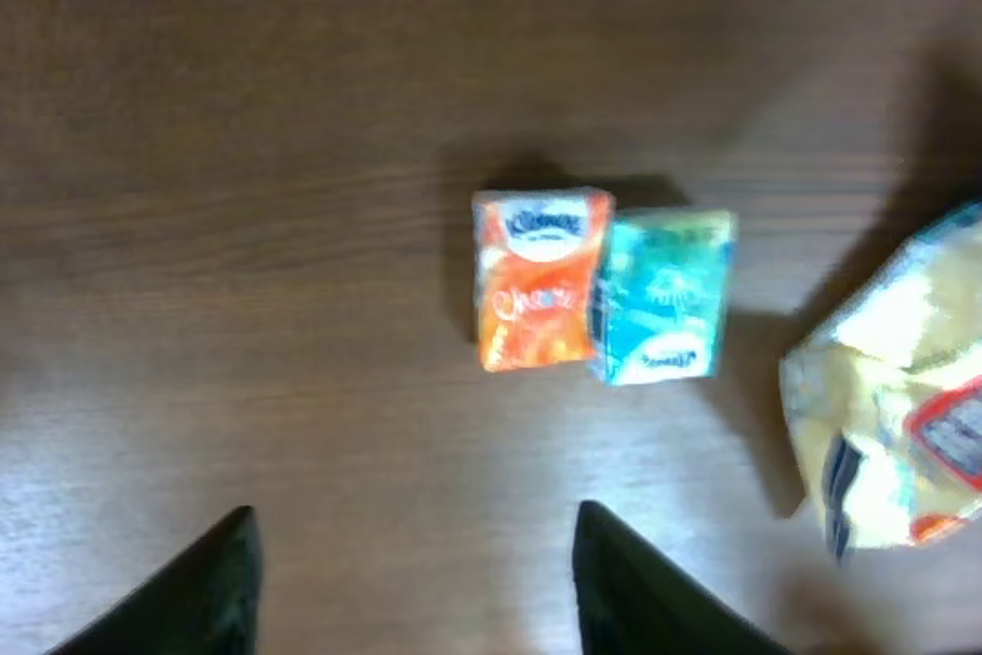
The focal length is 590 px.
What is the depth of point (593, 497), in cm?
32.0
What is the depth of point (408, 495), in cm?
30.6
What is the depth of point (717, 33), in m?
0.243
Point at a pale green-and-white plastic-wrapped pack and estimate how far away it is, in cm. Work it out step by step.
Position in the image: (890, 379)
Endpoints: (891, 261), (891, 546)
Apparent size = 546 - 261 = 285 px
Real size ≈ 13.7 cm
Distance from the camera = focal length · real size / apparent size = 590 · 13.7 / 285 = 28.4 cm
